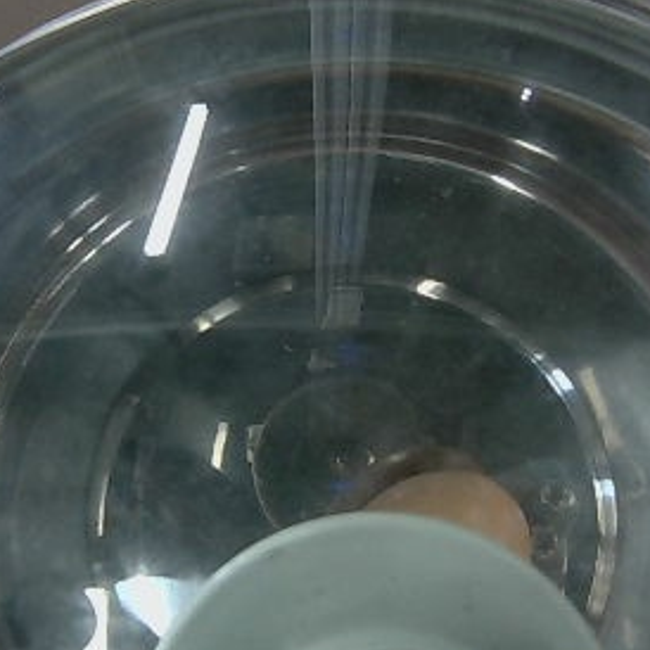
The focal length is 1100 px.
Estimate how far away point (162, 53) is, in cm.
19.9
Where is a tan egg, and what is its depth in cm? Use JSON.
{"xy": [463, 496], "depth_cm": 28.3}
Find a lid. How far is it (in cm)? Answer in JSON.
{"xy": [273, 236], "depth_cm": 26.2}
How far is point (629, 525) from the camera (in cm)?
27.4
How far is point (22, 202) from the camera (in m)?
0.218
